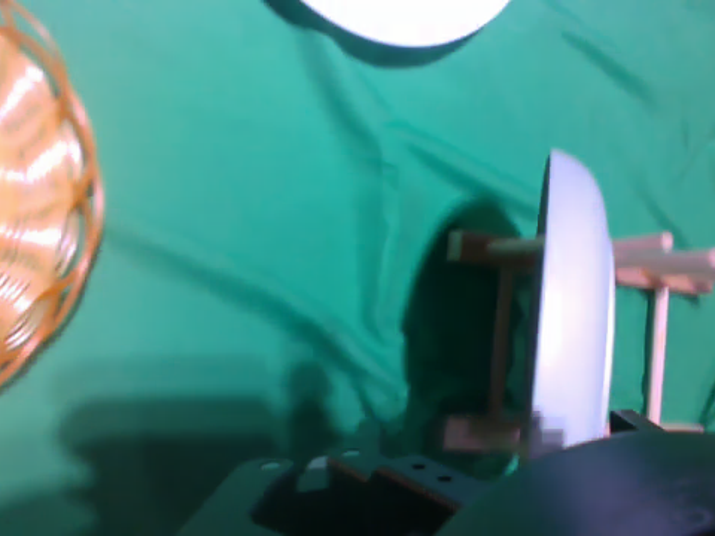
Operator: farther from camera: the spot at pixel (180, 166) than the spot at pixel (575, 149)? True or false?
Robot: false
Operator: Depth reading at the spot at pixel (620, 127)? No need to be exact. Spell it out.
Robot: four hundred eighty-two millimetres
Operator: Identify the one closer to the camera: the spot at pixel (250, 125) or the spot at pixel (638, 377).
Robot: the spot at pixel (250, 125)
